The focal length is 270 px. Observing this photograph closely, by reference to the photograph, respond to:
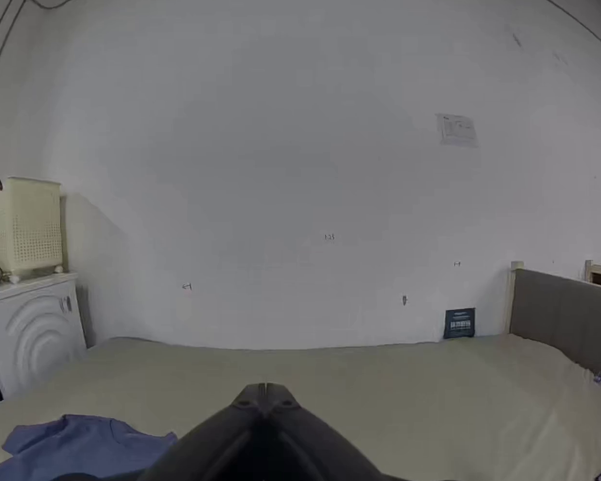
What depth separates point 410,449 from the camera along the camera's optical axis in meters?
0.46

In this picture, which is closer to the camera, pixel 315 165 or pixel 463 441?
pixel 463 441

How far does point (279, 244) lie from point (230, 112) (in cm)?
64.8

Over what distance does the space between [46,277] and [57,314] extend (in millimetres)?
187

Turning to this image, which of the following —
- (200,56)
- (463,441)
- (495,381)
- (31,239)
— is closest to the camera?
(463,441)

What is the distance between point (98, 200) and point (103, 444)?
1.19 meters

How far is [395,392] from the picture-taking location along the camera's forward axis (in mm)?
709

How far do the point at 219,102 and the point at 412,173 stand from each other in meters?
0.93

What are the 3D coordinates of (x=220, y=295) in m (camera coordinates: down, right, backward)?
(0.242, -0.354, -1.158)

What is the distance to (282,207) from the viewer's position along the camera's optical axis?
1158mm

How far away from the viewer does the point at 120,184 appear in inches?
45.52

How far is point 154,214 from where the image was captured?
3.800 feet

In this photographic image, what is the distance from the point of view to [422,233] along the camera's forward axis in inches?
45.61

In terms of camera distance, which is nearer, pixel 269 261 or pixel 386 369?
pixel 386 369

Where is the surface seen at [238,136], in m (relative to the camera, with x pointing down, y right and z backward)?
(-0.473, -0.267, -1.157)

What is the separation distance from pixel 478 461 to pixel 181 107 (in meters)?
1.66

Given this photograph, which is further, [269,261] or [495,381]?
[269,261]

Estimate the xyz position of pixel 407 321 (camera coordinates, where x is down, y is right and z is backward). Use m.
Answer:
(0.354, 0.494, -1.159)

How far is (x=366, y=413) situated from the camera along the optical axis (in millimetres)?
617

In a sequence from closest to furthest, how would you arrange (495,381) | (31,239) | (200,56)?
(495,381) → (31,239) → (200,56)

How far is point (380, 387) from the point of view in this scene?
74.9 centimetres

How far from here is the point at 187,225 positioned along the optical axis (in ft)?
3.80

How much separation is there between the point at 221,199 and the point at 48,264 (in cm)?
96.5
